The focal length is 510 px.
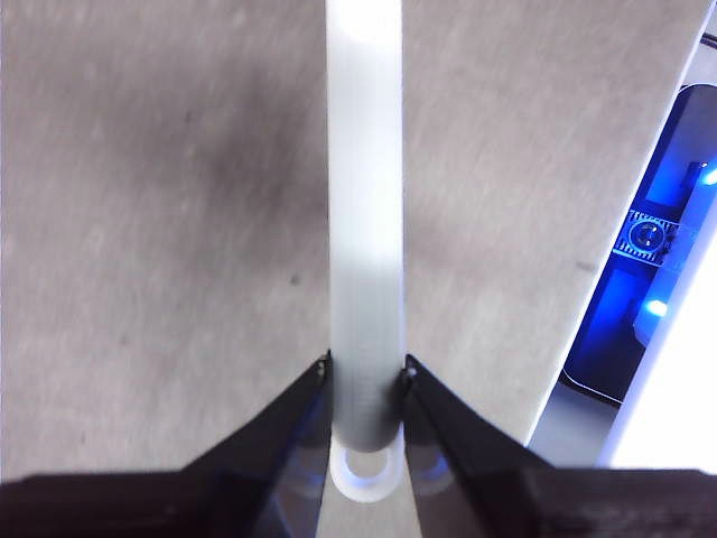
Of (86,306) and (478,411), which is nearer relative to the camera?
(478,411)

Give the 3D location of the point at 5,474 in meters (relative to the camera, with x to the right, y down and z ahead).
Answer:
(-0.257, 0.145, 0.360)

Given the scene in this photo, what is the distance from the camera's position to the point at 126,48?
0.329m

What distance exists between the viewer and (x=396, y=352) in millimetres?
117

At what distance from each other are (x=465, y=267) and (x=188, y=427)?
0.651ft

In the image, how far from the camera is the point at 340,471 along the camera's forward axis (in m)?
0.125

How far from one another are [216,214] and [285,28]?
0.386ft

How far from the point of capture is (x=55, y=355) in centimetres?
34.6

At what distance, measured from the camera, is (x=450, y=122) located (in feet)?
0.913

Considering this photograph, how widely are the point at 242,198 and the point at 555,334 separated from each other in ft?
0.640

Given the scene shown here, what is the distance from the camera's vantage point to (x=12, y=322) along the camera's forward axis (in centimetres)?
35.5

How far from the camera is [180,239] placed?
1.050 feet

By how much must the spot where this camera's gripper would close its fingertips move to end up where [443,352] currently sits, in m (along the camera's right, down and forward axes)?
(0.042, 0.019, 0.149)

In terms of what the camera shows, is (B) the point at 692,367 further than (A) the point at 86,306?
No

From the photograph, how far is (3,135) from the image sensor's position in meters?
0.354

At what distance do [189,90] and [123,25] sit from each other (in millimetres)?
67

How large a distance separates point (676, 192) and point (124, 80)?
858mm

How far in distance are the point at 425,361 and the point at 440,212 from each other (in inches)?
3.29

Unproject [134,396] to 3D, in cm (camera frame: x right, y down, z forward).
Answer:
(-15.0, 8.2, 33.0)

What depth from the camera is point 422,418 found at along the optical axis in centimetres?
10.1

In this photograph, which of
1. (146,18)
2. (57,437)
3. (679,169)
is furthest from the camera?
(679,169)

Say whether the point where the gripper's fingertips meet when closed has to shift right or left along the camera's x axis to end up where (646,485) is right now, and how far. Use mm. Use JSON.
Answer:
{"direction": "right", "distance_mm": 30}

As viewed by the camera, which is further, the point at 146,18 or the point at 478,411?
the point at 146,18

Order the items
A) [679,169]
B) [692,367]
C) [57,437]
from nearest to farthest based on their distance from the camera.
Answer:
[692,367], [57,437], [679,169]

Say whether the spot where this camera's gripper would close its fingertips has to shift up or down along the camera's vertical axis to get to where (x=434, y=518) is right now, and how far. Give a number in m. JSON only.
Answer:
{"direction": "down", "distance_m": 0.021}

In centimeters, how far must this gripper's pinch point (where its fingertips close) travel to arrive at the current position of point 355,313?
2.4

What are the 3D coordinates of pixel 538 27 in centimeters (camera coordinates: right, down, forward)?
(8.9, -12.6, 26.7)
